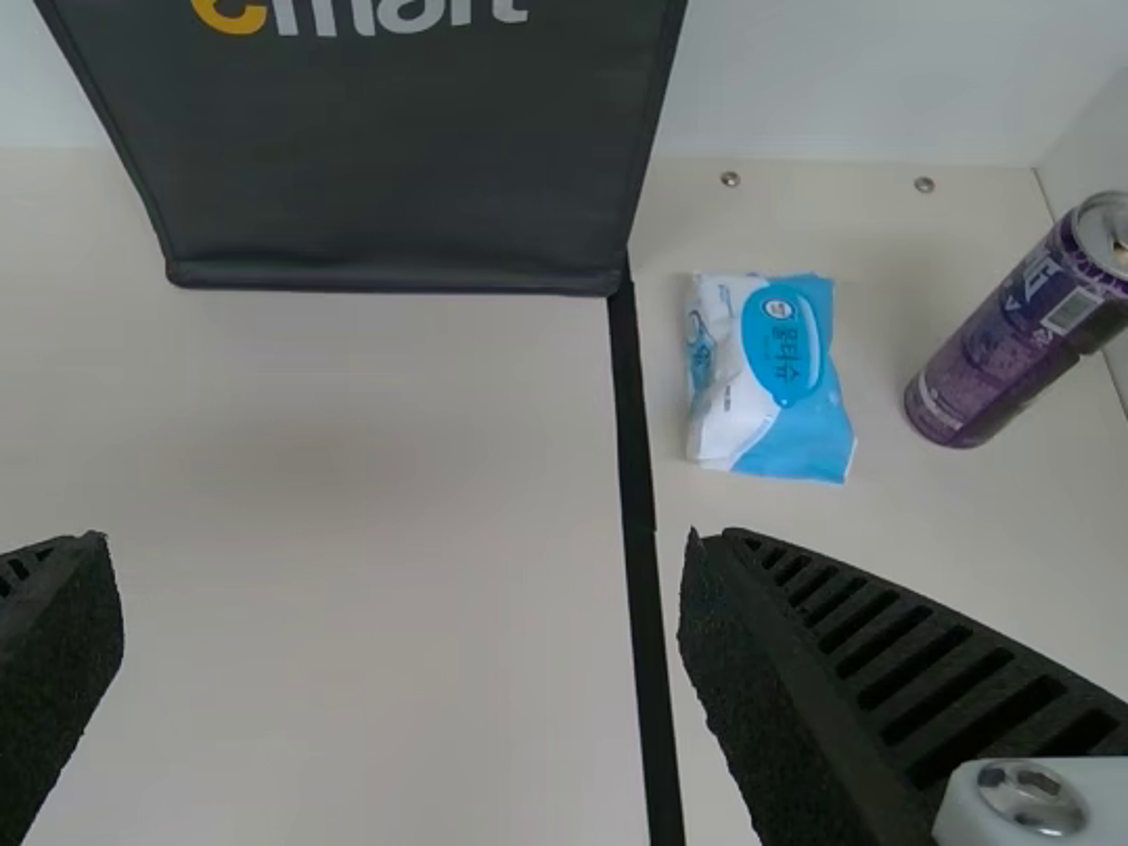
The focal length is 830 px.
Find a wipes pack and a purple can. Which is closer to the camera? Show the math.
Wipes pack: pixel (771, 377), depth ≈ 45.3 cm
Purple can: pixel (1024, 323), depth ≈ 40.4 cm
Compare the depths: 40.4 < 45.3
Answer: purple can
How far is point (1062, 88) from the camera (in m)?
0.545
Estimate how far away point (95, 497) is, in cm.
47.7
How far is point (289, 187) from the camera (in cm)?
47.5
